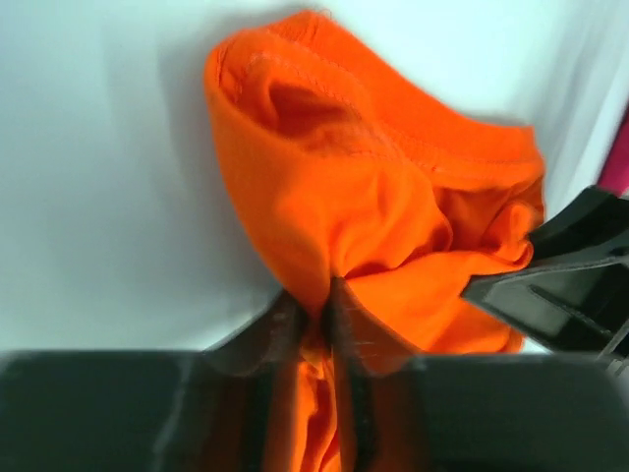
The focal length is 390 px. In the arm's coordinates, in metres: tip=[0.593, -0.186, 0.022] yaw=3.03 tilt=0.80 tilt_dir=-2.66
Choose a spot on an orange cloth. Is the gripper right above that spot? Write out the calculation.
Orange cloth: pixel (359, 181)
Spot straight below the gripper: (307, 281)
Error right in the picture ≈ 0.009 m
Error up in the picture ≈ 0.042 m
Picture right, in the arm's axes = (cos(yaw), sin(yaw)) = (cos(3.03), sin(3.03)) = (-0.994, 0.111)
Picture up, in the arm's axes = (-sin(yaw), cos(yaw)) = (-0.111, -0.994)
Move = error right × picture right + error up × picture up = 0.009 × (-0.994, 0.111) + 0.042 × (-0.111, -0.994) = (-0.014, -0.041) m
New position = tip + move = (0.593, -0.186) + (-0.014, -0.041) = (0.579, -0.227) m
Length of the move = √((-0.014)² + (-0.041)²) = 0.043 m
Lined up (within 0.02 m)? 0.043 ≥ 0.02, so no
